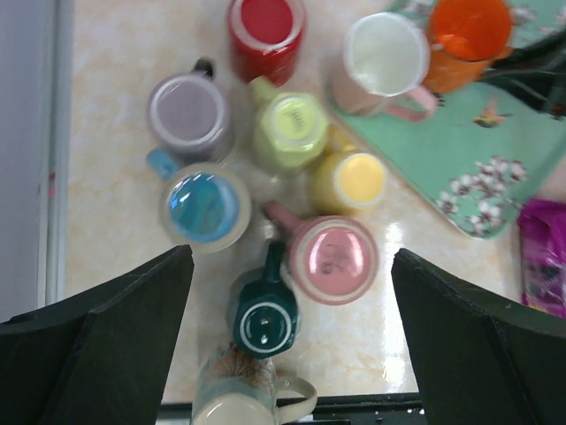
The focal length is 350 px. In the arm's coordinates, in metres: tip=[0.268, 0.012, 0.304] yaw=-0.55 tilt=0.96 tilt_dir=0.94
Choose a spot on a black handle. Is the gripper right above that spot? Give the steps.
Black handle: pixel (205, 65)
Where the gripper would land: (268, 249)
Error right in the picture ≈ -0.068 m
Error up in the picture ≈ 0.199 m
Picture right, in the arm's axes = (cos(yaw), sin(yaw)) = (cos(-0.55), sin(-0.55)) = (0.853, -0.523)
Picture up, in the arm's axes = (-sin(yaw), cos(yaw)) = (0.523, 0.853)
Move = error right × picture right + error up × picture up = -0.068 × (0.853, -0.523) + 0.199 × (0.523, 0.853) = (0.046, 0.205) m
New position = tip + move = (0.268, 0.012) + (0.046, 0.205) = (0.314, 0.217) m
Length of the move = √(0.046² + 0.205²) = 0.210 m
Lined up (within 0.02 m)? 0.210 ≥ 0.02, so no
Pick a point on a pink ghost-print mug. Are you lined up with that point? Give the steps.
Pink ghost-print mug: pixel (331, 263)
Where the gripper would land: (268, 249)
Error right in the picture ≈ 0.057 m
Error up in the picture ≈ -0.013 m
Picture right, in the arm's axes = (cos(yaw), sin(yaw)) = (cos(-0.55), sin(-0.55)) = (0.853, -0.523)
Picture up, in the arm's axes = (-sin(yaw), cos(yaw)) = (0.523, 0.853)
Move = error right × picture right + error up × picture up = 0.057 × (0.853, -0.523) + (-0.013) × (0.523, 0.853) = (0.042, -0.041) m
New position = tip + move = (0.268, 0.012) + (0.042, -0.041) = (0.310, -0.029) m
Length of the move = √(0.042² + (-0.041)²) = 0.059 m
Lined up (within 0.02 m)? 0.059 ≥ 0.02, so no
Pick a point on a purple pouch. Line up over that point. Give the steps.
Purple pouch: pixel (541, 220)
Where the gripper would land: (268, 249)
Error right in the picture ≈ 0.335 m
Error up in the picture ≈ 0.031 m
Picture right, in the arm's axes = (cos(yaw), sin(yaw)) = (cos(-0.55), sin(-0.55)) = (0.853, -0.523)
Picture up, in the arm's axes = (-sin(yaw), cos(yaw)) = (0.523, 0.853)
Move = error right × picture right + error up × picture up = 0.335 × (0.853, -0.523) + 0.031 × (0.523, 0.853) = (0.302, -0.149) m
New position = tip + move = (0.268, 0.012) + (0.302, -0.149) = (0.570, -0.137) m
Length of the move = √(0.302² + (-0.149)²) = 0.337 m
Already lined up (within 0.02 m)? 0.337 ≥ 0.02, so no
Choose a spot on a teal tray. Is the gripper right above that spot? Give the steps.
Teal tray: pixel (476, 172)
Where the gripper would land: (268, 249)
Error right in the picture ≈ 0.281 m
Error up in the picture ≈ 0.100 m
Picture right, in the arm's axes = (cos(yaw), sin(yaw)) = (cos(-0.55), sin(-0.55)) = (0.853, -0.523)
Picture up, in the arm's axes = (-sin(yaw), cos(yaw)) = (0.523, 0.853)
Move = error right × picture right + error up × picture up = 0.281 × (0.853, -0.523) + 0.100 × (0.523, 0.853) = (0.292, -0.062) m
New position = tip + move = (0.268, 0.012) + (0.292, -0.062) = (0.560, -0.050) m
Length of the move = √(0.292² + (-0.062)²) = 0.299 m
Lined up (within 0.02 m)? 0.299 ≥ 0.02, so no
